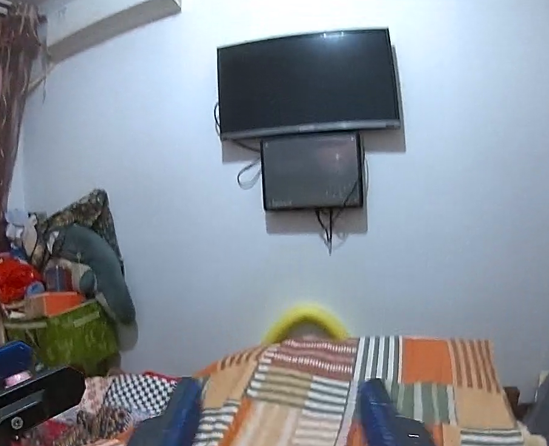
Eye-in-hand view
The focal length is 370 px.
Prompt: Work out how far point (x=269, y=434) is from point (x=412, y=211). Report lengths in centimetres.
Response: 110 cm

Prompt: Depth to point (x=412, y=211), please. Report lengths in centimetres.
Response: 143 cm

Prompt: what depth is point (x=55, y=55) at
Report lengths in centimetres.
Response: 183 cm

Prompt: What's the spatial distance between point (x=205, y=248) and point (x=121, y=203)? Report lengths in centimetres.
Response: 51 cm

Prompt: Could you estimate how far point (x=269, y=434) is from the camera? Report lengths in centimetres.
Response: 58 cm

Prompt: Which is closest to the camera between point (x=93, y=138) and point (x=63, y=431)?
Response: point (x=63, y=431)

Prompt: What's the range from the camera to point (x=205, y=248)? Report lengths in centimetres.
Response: 165 cm

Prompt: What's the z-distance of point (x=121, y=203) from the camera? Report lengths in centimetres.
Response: 175 cm

